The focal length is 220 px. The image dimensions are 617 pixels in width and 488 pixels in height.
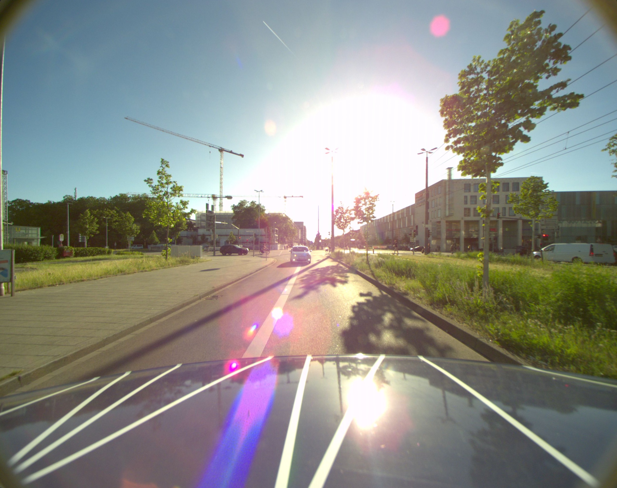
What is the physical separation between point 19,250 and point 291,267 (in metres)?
24.0

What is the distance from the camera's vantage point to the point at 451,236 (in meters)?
66.4

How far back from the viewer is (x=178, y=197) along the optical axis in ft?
54.9

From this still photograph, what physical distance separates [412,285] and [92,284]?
12.2 m

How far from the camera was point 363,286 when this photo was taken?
8.64 metres

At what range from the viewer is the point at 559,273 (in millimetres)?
10338

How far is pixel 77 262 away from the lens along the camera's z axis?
19.9 m

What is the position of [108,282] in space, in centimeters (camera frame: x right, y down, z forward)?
(-817, 146, 880)

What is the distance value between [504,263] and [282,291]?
14988mm

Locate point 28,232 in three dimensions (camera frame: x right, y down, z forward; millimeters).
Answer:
(-39570, -1951, 30459)

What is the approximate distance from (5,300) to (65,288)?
147 centimetres

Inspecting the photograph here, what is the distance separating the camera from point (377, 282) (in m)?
8.48

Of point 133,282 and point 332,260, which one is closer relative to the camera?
point 133,282

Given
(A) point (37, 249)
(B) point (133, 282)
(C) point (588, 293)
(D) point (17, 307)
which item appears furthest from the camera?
(A) point (37, 249)

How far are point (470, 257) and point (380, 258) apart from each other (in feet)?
34.2

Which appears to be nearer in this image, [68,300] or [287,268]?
[68,300]

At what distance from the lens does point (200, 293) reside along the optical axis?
7.32 m

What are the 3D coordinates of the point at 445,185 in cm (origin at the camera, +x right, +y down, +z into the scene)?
(3938, -1756, 6304)

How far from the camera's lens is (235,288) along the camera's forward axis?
8.74 metres

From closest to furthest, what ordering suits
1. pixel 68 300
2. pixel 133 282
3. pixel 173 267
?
pixel 68 300 < pixel 133 282 < pixel 173 267

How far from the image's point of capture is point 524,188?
1473 centimetres

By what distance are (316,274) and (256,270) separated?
4359 mm

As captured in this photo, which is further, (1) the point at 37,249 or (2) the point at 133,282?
(1) the point at 37,249
